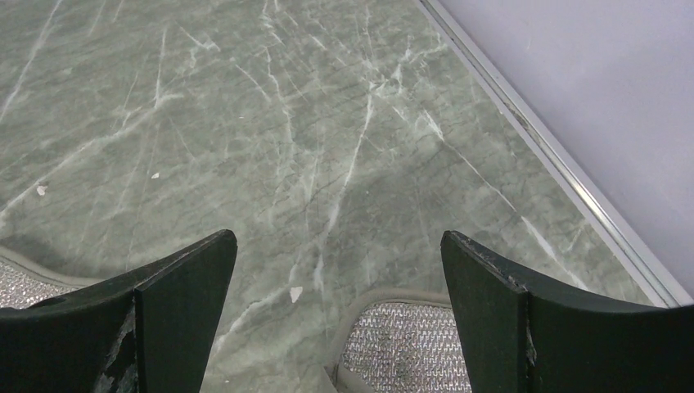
For the grey woven cloth located at column 403, row 352, what's the left/right correction for the gripper? right 3.2 centimeters
